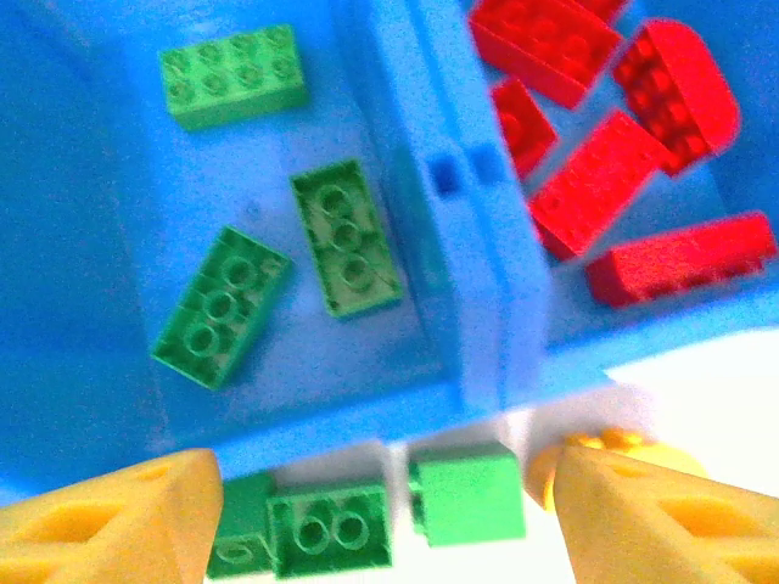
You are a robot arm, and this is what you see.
Suppose the planner mirrors the frame horizontally. Which side, left or right, holds the boxy green brick near 241,544? right
If the camera turned toward the boxy green brick near 241,544 and badly overshot, from which edge of the view would the boxy green brick near 241,544 leave, right or left? right
